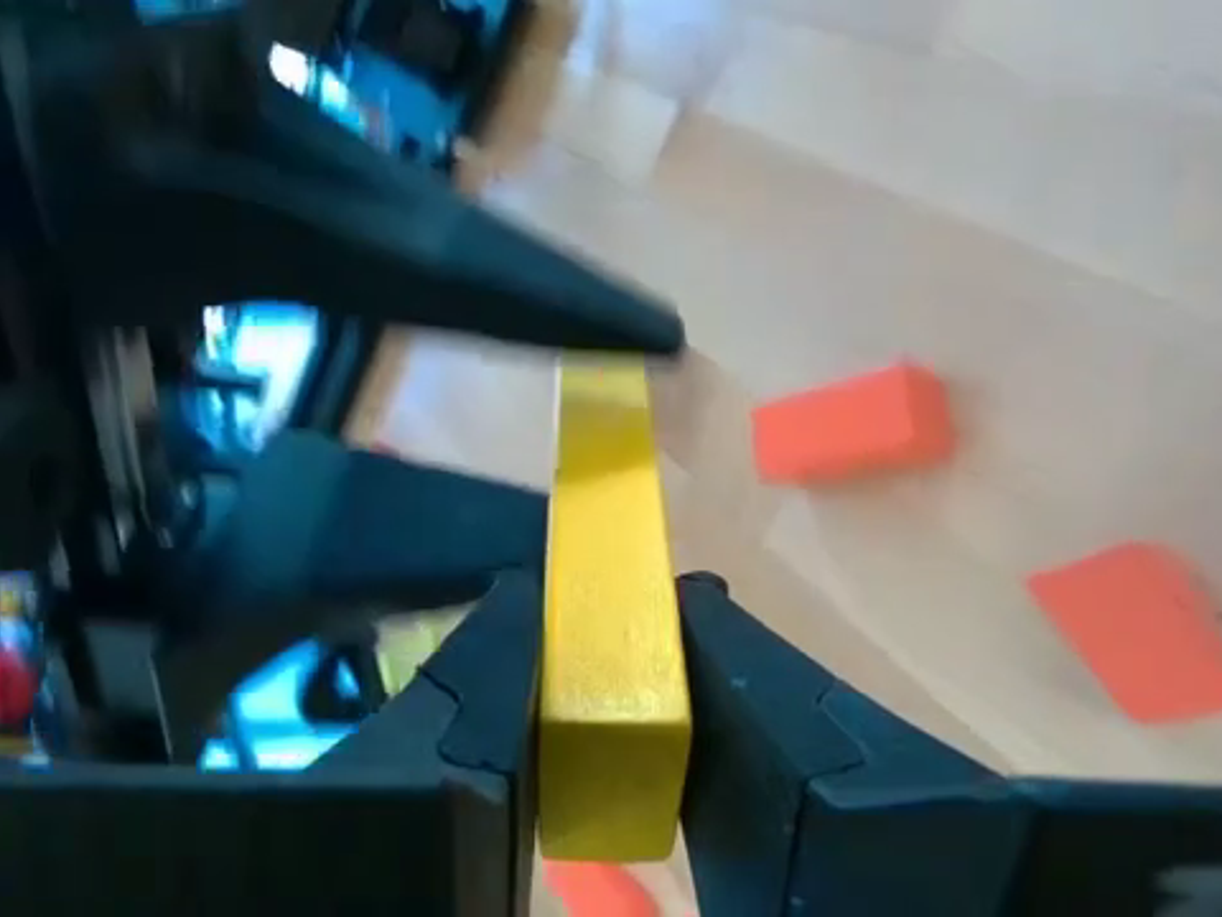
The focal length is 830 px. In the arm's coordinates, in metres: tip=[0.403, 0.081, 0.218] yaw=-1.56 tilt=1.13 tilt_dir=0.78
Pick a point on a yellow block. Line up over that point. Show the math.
Yellow block: pixel (614, 701)
Where the gripper would land: (1216, 689)
Gap right in the image ≈ 0.019 m (measured parallel to the ground, though from here the point appears left of the landing spot)
Gap up in the image ≈ -0.013 m
Image right, in the arm's axes = (cos(yaw), sin(yaw)) = (cos(-1.56), sin(-1.56)) = (0.011, -1.000)
Image up, in the arm's axes = (-sin(yaw), cos(yaw)) = (1.000, 0.011)
Move = gap right * image right + gap up * image up = 0.019 * (0.011, -1.000) + (-0.013) * (1.000, 0.011) = (-0.013, -0.019) m
Goal = tip + move = (0.403, 0.081) + (-0.013, -0.019) = (0.390, 0.062) m
Distance to move = sqrt((-0.013)^2 + (-0.019)^2) = 0.023 m
Lined up to begin with (within 0.02 m)? 0.023 >= 0.02, so no
